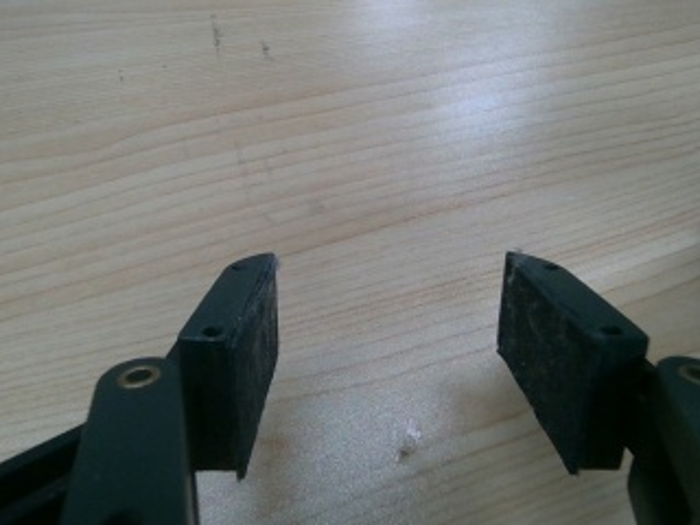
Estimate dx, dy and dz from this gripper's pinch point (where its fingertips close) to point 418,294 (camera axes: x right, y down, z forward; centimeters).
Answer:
(1.2, 0.2, 2.5)

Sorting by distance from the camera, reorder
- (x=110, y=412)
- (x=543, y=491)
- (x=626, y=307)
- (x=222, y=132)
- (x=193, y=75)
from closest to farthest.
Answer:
(x=110, y=412)
(x=543, y=491)
(x=626, y=307)
(x=222, y=132)
(x=193, y=75)

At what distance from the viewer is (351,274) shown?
143 millimetres

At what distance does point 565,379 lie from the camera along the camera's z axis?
78 millimetres

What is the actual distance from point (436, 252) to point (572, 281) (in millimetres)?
64

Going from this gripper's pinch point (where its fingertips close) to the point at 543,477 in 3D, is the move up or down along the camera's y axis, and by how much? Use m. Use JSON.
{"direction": "down", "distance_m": 0.043}

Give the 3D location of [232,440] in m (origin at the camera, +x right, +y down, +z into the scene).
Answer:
(-0.018, 0.027, 0.073)

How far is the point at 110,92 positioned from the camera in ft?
0.642

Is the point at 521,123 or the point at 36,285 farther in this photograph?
the point at 521,123

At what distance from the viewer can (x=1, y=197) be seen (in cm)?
16.0

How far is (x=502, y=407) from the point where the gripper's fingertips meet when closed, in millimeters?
43

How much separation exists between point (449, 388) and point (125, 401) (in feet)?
0.276

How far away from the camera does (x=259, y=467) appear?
111 millimetres

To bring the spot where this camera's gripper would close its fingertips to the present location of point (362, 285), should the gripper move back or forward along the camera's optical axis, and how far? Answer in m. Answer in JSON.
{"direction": "forward", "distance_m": 0.027}

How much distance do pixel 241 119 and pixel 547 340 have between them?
0.482 feet

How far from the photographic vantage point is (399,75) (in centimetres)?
20.5

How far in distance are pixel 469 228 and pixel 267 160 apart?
0.075m

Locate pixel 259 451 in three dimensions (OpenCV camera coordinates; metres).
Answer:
(-0.022, 0.045, 0.113)

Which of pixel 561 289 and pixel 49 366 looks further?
pixel 49 366

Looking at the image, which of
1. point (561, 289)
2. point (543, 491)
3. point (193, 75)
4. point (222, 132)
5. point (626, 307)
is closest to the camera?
point (561, 289)

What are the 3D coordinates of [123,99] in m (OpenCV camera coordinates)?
(-0.093, -0.067, 0.193)

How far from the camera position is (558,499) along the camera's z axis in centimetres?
10.7

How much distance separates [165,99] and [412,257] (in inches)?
4.90

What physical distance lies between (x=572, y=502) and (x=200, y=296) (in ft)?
0.354

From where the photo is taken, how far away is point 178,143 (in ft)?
0.582

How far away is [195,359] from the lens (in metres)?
0.069

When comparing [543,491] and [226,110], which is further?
[226,110]
